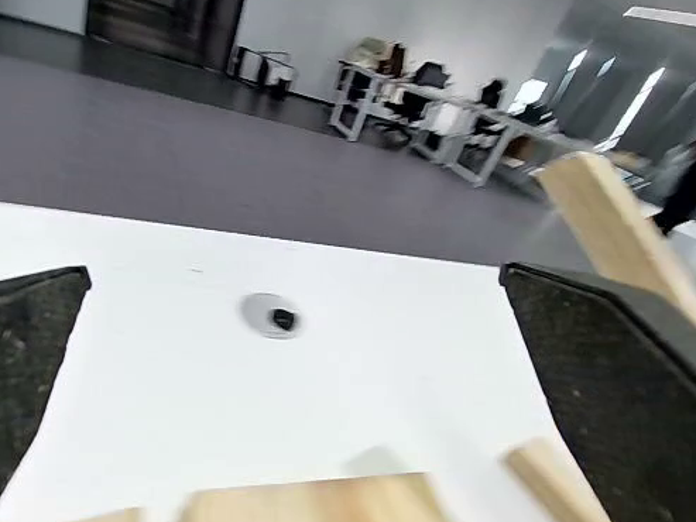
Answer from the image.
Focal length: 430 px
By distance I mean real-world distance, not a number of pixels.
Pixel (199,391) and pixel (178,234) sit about 21.6 cm from each other.
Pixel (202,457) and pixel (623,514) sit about 22.0 cm from each other.
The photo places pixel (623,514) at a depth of 6.2 cm.
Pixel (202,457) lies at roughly 23.1 cm from the camera.
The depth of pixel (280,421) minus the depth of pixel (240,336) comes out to -6.0 cm.
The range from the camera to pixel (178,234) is 43.8 cm.
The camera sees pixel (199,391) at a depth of 27.2 cm.
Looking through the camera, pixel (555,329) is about 7.9 cm away.
